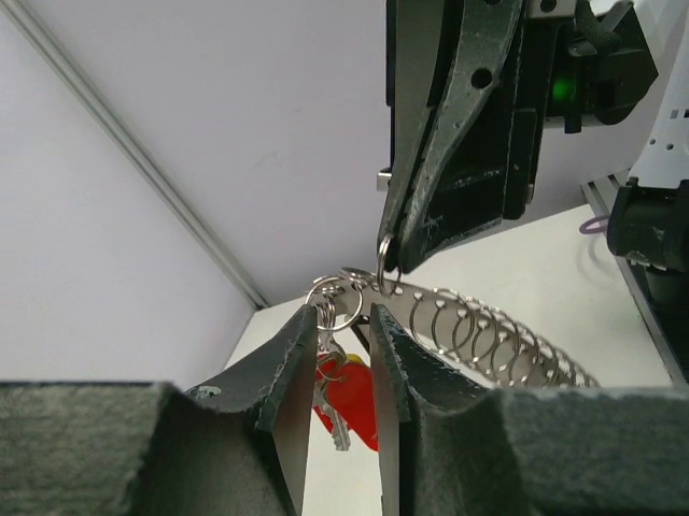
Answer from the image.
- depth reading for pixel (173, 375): 77.8 centimetres.
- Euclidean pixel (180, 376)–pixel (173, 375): 1.5 centimetres.
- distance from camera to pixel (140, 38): 70.4 centimetres.
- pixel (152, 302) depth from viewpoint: 78.8 centimetres.
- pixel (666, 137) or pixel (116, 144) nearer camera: Pixel (666, 137).
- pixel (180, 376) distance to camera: 79.1 centimetres.
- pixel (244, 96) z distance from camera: 72.4 centimetres.
